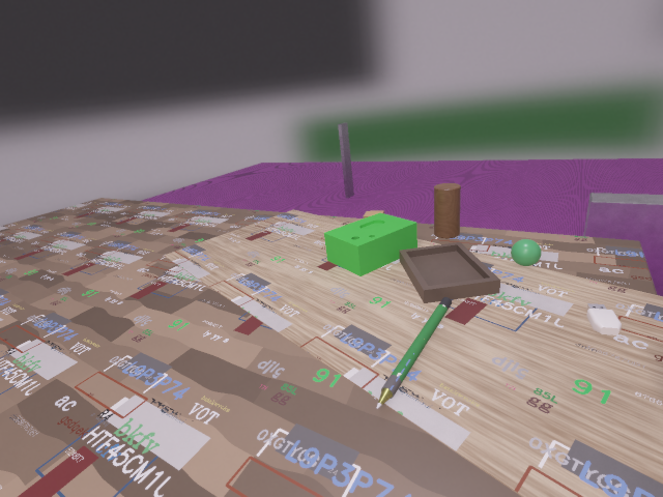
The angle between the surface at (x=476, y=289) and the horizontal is 89 deg.
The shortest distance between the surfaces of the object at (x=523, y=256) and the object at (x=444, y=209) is 10 cm.
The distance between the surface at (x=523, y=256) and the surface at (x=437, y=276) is 9 cm.
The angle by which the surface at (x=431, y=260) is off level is 1 deg.
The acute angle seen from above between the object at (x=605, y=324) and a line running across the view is 71 deg.
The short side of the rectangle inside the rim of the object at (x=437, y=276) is 6 cm.
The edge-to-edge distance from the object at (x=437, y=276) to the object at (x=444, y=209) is 5 cm.
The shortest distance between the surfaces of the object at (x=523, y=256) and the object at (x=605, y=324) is 8 cm.
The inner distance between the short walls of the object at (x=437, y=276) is 9 cm.
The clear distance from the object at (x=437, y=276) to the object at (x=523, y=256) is 4 cm.
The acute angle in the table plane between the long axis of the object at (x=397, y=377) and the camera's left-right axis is 56 deg.
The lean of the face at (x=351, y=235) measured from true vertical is 89 deg.
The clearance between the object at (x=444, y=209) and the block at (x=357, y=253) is 5 cm.
